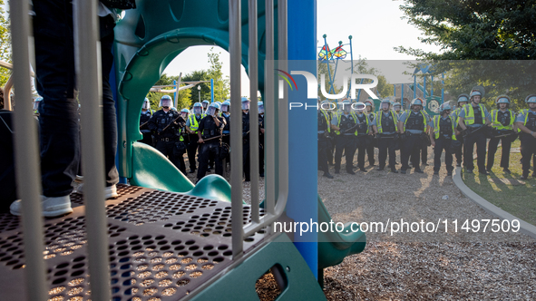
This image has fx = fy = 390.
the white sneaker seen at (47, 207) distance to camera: 191.4 cm.
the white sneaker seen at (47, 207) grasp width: 9.8 cm.
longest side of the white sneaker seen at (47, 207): 30.0 cm.
